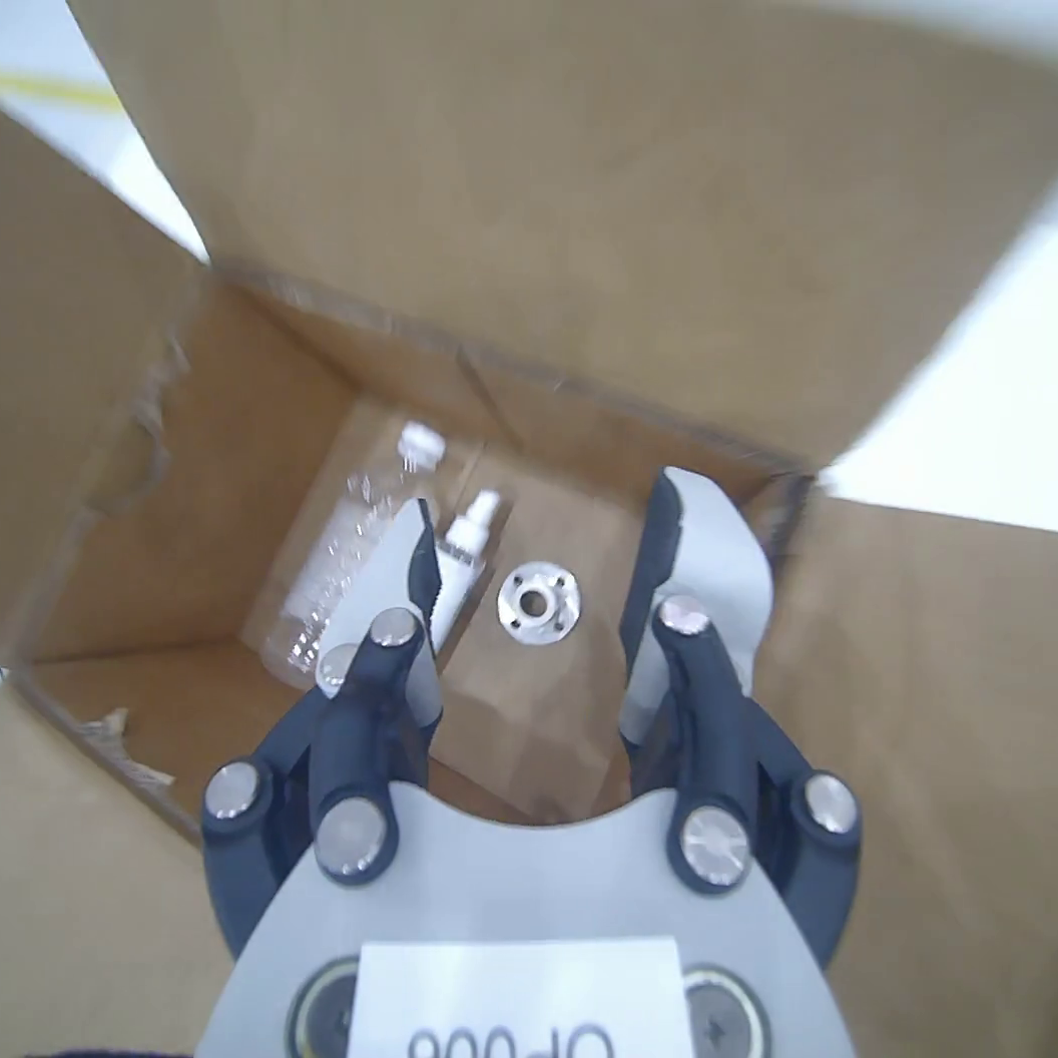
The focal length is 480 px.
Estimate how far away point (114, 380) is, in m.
0.223
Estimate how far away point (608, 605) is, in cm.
32.7
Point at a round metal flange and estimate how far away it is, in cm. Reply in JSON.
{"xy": [542, 593], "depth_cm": 33.2}
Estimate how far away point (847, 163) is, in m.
0.095
